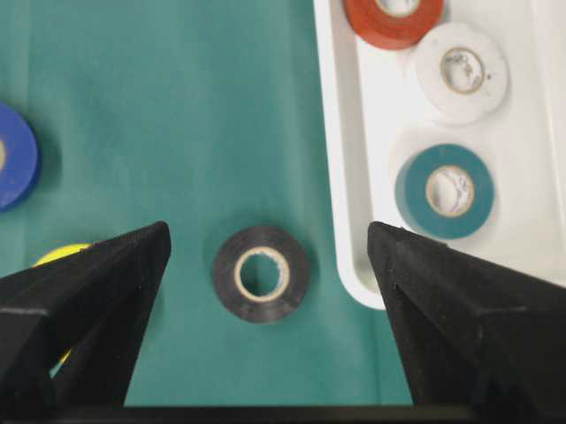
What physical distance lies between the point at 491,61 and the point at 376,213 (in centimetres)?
14.5

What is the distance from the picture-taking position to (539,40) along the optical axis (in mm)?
460

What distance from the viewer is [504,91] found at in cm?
43.1

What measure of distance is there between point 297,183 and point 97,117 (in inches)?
5.70

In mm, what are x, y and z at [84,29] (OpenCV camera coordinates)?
(-135, -131, 394)

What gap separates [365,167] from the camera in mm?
422

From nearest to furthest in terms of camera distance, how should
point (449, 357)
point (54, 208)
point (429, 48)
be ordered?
point (449, 357) < point (54, 208) < point (429, 48)

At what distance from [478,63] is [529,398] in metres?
0.396

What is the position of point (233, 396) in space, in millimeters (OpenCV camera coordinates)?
(-32, 119, 388)

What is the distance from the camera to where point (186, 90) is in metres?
0.404

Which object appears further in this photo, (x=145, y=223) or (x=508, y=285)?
(x=145, y=223)

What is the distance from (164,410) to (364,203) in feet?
1.141

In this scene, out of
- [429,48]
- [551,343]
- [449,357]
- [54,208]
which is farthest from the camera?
[429,48]

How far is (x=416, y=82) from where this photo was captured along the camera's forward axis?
42.0 cm

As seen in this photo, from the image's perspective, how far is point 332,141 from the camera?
381 mm

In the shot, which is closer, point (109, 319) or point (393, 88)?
point (109, 319)

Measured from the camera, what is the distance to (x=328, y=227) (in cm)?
41.3

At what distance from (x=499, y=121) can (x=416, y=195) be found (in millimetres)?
102

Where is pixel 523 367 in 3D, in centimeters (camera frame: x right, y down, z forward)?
(3.3, 2.0, 7.9)

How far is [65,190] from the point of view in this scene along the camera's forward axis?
381 mm

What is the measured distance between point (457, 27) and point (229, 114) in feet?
0.601

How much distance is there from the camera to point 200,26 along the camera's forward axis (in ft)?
1.346

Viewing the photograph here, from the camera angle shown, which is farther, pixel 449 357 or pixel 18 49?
pixel 18 49
